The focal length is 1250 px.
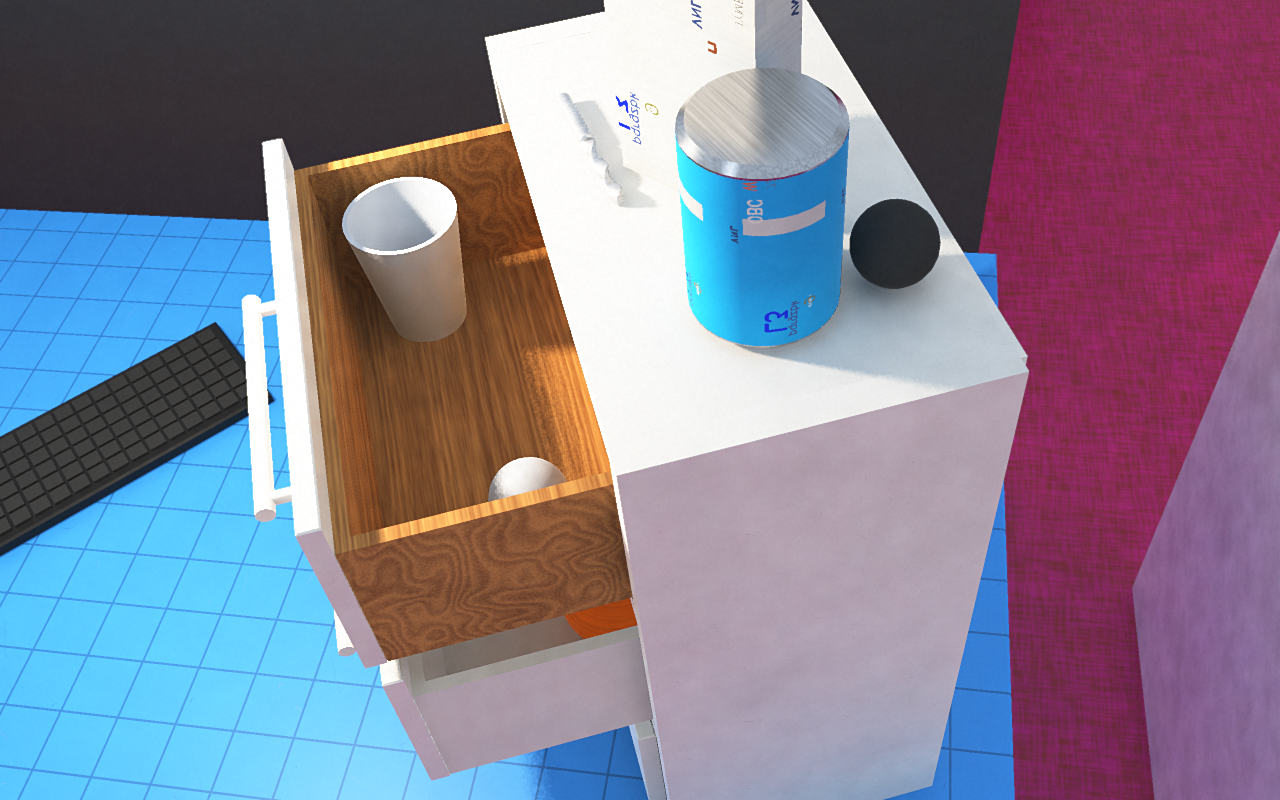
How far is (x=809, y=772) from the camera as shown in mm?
851

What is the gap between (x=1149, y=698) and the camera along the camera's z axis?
1.58 m

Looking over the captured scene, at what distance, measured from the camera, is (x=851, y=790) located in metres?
0.89

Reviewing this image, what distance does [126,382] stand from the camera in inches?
48.71

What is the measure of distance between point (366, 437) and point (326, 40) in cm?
87.6

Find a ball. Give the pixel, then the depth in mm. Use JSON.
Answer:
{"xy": [894, 243], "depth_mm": 578}

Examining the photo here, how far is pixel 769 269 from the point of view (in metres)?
0.55

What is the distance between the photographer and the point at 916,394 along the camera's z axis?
566mm

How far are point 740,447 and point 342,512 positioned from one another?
19.8cm

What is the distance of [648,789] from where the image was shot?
2.861 ft

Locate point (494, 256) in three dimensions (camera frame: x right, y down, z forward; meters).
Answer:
(-0.100, -0.099, 0.861)

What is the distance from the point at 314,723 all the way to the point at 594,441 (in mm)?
414

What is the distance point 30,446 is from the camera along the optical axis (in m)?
1.19

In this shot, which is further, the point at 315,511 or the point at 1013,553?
the point at 1013,553

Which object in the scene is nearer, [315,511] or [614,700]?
[315,511]

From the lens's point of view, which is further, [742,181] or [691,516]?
[691,516]

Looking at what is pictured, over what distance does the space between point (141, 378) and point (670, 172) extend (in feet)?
2.56

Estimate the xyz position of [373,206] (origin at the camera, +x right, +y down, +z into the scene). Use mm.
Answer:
(-168, -122, 788)
